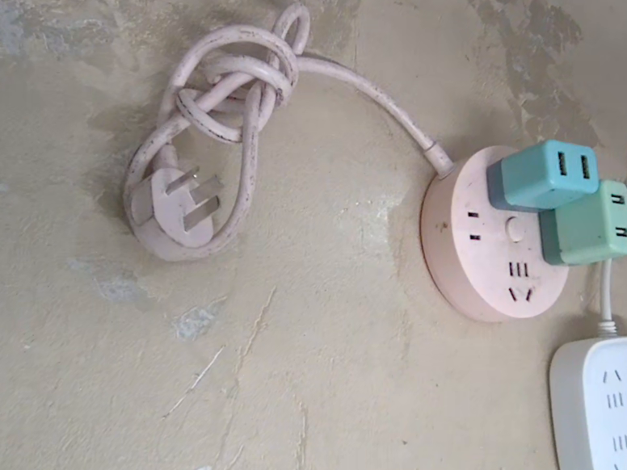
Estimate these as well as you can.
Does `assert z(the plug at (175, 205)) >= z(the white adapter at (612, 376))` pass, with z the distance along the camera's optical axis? No.
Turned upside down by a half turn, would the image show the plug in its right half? Yes.
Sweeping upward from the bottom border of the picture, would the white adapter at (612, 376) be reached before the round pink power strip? Yes.
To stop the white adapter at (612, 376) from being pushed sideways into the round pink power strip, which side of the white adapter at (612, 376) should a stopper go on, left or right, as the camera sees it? Left.
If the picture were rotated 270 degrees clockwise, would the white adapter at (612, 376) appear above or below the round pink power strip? Above.
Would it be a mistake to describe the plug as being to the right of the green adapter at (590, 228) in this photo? Yes.
